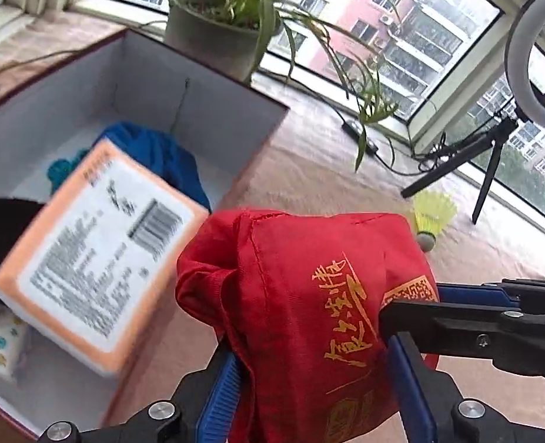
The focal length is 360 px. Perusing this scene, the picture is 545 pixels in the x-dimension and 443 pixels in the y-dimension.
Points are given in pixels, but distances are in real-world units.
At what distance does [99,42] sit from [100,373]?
0.28 meters

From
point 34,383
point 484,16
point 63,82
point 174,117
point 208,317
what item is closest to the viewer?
point 208,317

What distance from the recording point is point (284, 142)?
46.8cm

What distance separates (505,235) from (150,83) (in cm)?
67.0

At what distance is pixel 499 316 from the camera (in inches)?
3.98

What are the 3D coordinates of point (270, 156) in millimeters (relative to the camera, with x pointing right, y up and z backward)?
(-3, 79, -435)

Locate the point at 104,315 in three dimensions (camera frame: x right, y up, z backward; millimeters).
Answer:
(-84, -44, -161)

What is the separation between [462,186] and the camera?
2.108 feet

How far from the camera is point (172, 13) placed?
0.37 m

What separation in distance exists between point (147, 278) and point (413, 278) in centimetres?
12.9

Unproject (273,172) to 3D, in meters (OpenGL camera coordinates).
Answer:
(0.000, 0.057, -0.418)

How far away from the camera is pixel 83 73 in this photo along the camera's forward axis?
27.9cm

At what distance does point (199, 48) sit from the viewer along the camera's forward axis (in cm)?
38.3

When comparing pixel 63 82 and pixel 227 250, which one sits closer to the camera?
pixel 227 250

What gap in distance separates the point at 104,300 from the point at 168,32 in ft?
1.18

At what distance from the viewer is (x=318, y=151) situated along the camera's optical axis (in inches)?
19.34

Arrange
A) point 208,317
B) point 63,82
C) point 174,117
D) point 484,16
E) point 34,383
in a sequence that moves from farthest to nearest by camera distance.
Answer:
1. point 484,16
2. point 174,117
3. point 63,82
4. point 34,383
5. point 208,317

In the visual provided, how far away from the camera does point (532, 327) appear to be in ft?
0.28

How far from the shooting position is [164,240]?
0.629 ft

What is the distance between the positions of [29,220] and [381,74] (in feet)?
1.86

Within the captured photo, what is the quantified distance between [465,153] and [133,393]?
51.3cm
